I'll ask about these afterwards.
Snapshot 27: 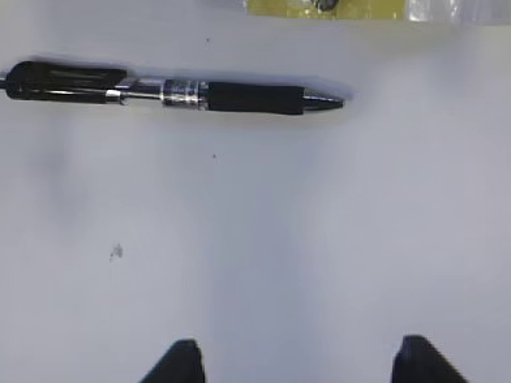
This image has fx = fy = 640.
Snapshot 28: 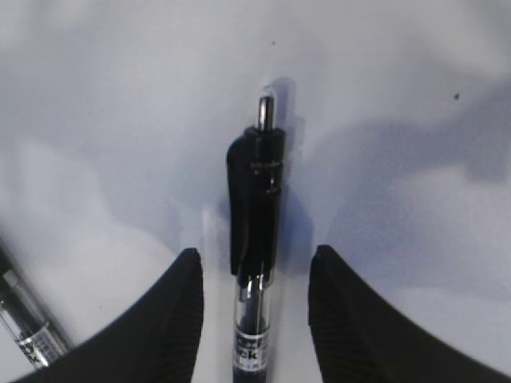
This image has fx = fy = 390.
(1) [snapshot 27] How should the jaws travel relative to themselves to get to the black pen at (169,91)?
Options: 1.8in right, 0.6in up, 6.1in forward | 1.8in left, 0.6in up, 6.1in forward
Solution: 1.8in left, 0.6in up, 6.1in forward
